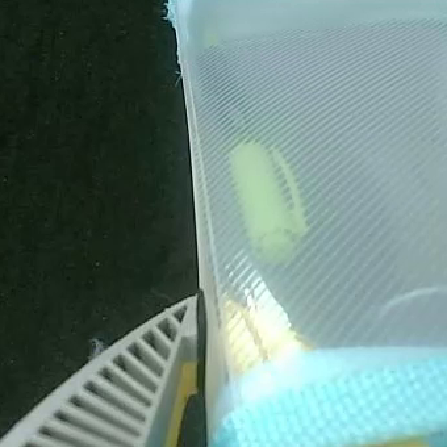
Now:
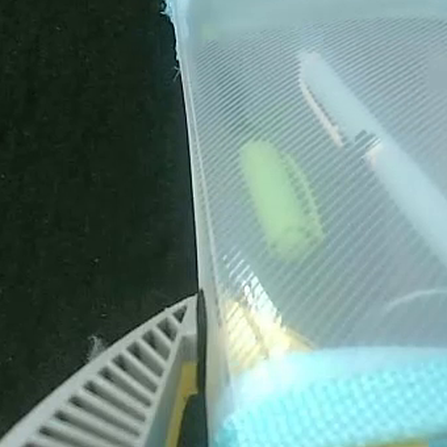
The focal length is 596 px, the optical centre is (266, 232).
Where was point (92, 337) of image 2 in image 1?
[94, 340]
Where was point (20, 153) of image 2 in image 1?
[22, 156]
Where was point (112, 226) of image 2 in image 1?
[113, 230]
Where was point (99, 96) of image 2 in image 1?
[100, 100]
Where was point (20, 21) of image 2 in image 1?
[22, 25]
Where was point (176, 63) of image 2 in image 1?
[178, 68]
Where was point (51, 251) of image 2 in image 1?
[53, 255]
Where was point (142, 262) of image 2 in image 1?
[143, 265]
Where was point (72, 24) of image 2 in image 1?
[74, 28]
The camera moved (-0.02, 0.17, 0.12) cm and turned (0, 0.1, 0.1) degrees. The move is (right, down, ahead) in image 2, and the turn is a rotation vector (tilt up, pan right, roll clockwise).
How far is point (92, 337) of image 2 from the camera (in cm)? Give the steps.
Match in image 1: (94, 340)
Lens distortion: small
Corrected for the turn = (94, 340) rotated by (0, -0.1, -0.1) degrees = (93, 340)
Parallax in y = 340 − 337 = 3 px, too small to triangulate
Depth by eye ≈ 21.5 cm
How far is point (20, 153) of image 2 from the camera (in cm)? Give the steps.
Match in image 1: (22, 156)
Lens distortion: small
Corrected for the turn = (22, 156) rotated by (0, -0.1, -0.1) degrees = (21, 156)
Parallax in y = 156 − 153 = 3 px, too small to triangulate
Depth by eye ≈ 23.6 cm
